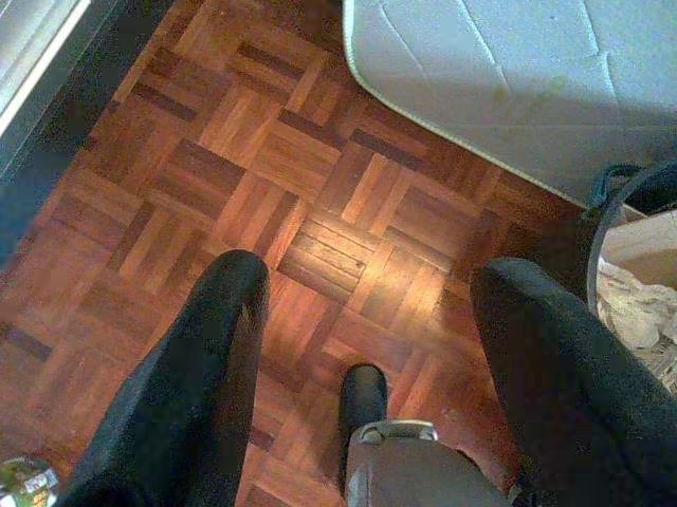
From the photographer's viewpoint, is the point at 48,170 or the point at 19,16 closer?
the point at 19,16

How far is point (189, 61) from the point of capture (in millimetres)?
725

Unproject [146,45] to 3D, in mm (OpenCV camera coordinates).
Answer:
(-333, -360, 731)

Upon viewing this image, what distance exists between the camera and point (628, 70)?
41.0 cm

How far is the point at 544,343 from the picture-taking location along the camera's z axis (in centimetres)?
7.2

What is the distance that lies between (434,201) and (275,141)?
0.276 m

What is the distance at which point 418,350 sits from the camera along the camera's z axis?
653 millimetres

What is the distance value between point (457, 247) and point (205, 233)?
40.0 cm

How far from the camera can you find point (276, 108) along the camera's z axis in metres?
0.710

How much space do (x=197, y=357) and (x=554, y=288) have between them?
65 millimetres

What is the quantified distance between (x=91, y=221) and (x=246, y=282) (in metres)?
0.720

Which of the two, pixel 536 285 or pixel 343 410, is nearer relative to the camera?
pixel 536 285

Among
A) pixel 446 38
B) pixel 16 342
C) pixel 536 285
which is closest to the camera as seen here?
pixel 536 285

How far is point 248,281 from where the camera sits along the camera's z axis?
87 millimetres

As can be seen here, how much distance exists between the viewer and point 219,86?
0.718 m

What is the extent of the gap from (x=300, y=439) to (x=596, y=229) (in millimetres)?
477

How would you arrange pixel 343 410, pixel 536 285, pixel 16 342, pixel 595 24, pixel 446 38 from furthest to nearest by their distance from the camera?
pixel 16 342 > pixel 343 410 > pixel 446 38 > pixel 595 24 > pixel 536 285

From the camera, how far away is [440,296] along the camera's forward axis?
66.6 cm

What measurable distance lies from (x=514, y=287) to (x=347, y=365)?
58.8cm

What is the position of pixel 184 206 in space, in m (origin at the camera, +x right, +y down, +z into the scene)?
(-0.251, -0.078, 0.691)

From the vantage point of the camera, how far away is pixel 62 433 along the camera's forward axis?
649 millimetres

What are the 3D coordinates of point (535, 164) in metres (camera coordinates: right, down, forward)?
(0.292, -0.136, 0.637)

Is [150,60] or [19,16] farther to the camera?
[150,60]
